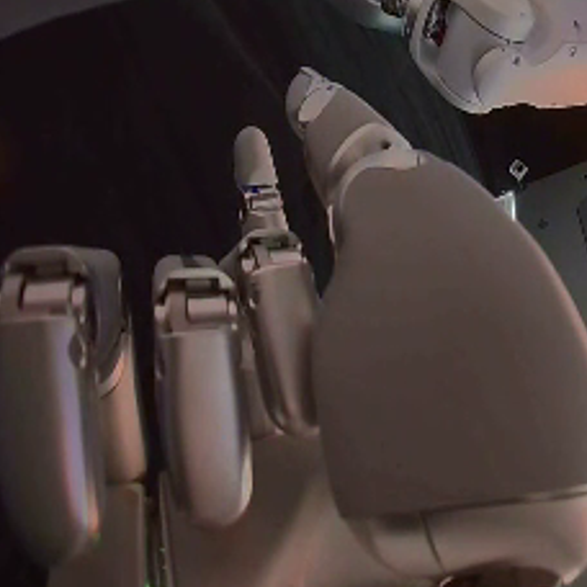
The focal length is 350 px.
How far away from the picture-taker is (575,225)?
1.963 metres

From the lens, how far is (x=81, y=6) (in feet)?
0.790

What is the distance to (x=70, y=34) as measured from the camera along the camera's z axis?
0.831 ft

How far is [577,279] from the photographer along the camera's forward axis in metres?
1.836

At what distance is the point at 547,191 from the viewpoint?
2249 mm

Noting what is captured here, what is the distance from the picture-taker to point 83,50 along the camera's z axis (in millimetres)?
268

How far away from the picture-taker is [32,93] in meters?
0.242

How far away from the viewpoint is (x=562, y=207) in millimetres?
2090

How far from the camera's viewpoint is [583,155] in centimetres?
204.3
